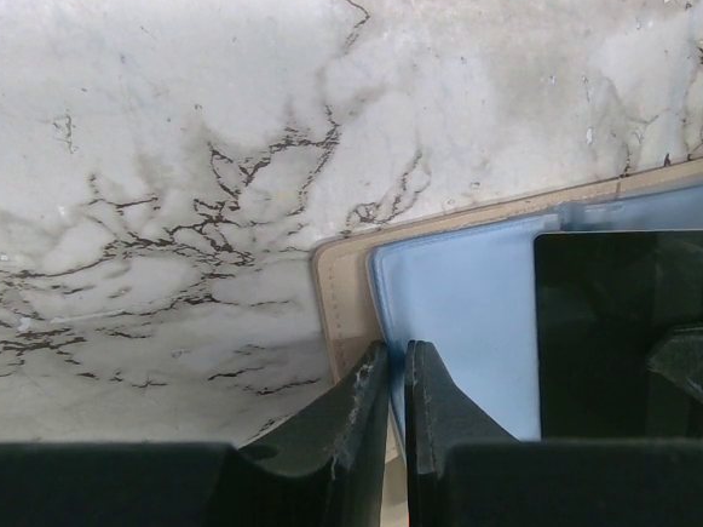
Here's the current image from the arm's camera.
The black card lies to the gripper's right.
In the pointing direction, the distance still to close between the jaws and the black card is 23 mm.
